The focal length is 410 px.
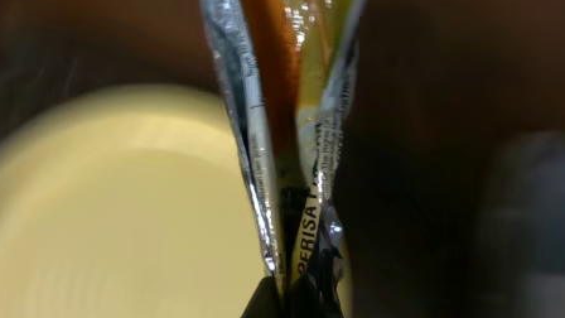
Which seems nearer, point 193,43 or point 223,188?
point 223,188

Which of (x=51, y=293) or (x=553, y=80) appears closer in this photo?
(x=51, y=293)

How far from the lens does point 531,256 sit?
216 mm

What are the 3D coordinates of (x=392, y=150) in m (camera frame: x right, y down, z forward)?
(0.062, -0.005, 0.231)

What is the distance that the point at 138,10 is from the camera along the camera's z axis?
0.25m

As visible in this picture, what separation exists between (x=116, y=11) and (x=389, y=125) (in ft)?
0.58

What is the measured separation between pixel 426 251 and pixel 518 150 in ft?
0.27

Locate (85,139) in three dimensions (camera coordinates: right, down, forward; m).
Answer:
(-0.100, -0.010, 0.206)

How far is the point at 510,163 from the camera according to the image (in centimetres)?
23.3

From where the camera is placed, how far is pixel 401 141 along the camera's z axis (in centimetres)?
23.3

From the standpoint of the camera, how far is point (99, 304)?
0.20 meters

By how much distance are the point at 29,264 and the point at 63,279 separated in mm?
18

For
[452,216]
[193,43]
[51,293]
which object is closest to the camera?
[51,293]

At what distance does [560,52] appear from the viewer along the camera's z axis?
25.7 cm

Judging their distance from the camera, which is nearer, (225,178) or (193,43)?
(225,178)

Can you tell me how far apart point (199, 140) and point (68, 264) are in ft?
0.29

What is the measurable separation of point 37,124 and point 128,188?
2.64 inches

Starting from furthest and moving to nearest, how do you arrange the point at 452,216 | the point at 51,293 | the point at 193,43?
the point at 193,43 > the point at 452,216 > the point at 51,293

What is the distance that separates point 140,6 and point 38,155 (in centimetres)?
11.0

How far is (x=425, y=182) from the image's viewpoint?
0.23 metres

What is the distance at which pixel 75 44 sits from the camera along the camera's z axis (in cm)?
23.8

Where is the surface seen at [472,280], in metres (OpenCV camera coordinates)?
(0.098, 0.063, 0.213)

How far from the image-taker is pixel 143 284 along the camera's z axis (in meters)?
0.20
